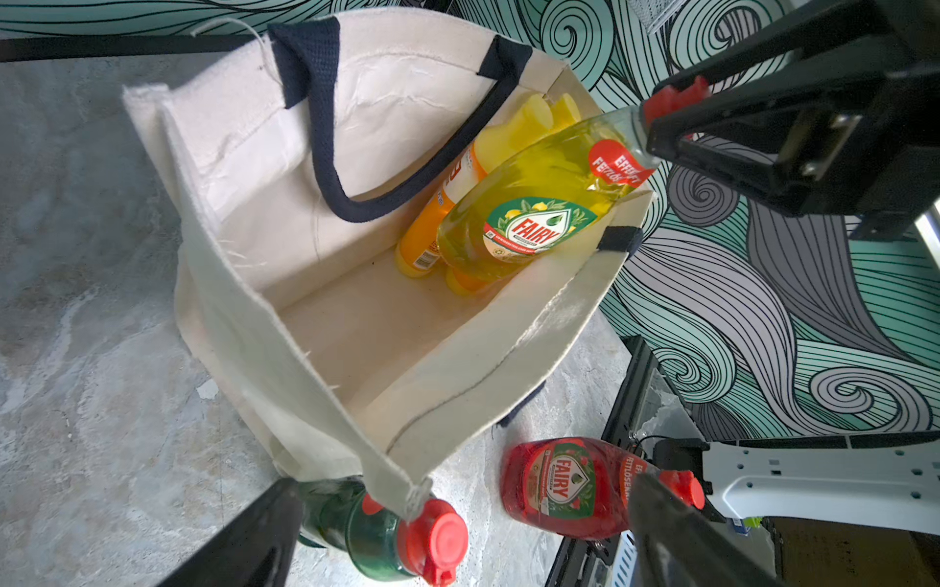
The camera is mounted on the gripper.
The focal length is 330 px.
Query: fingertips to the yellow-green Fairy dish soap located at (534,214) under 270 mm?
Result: Yes.
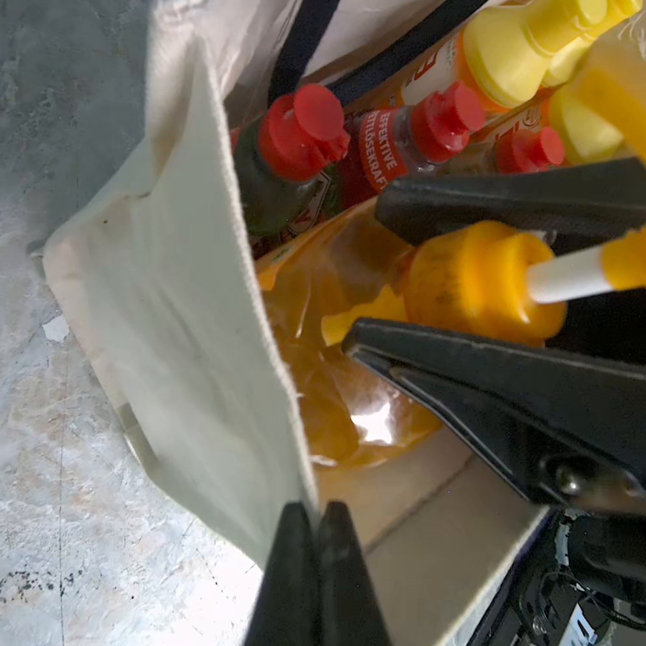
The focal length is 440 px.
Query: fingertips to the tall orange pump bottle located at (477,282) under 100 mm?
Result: Yes.
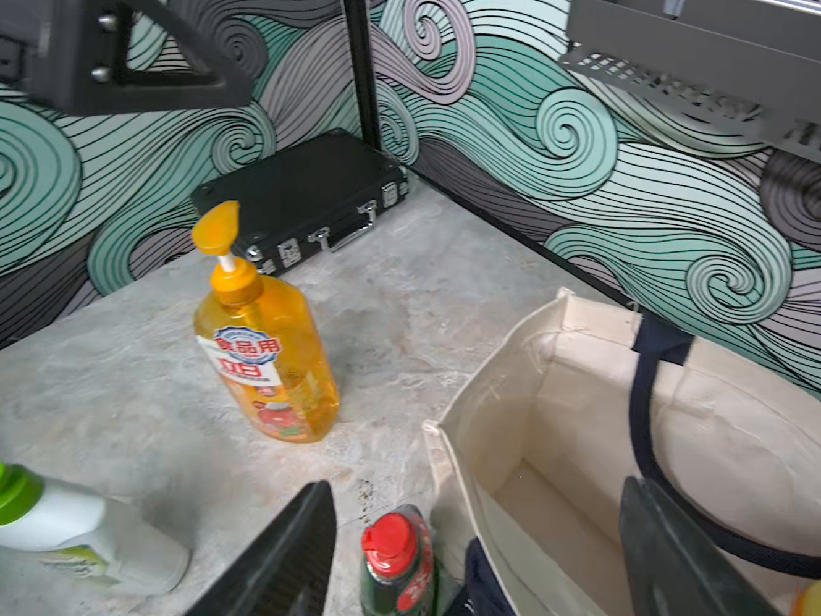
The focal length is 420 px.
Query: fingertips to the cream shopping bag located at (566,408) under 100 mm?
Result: No.
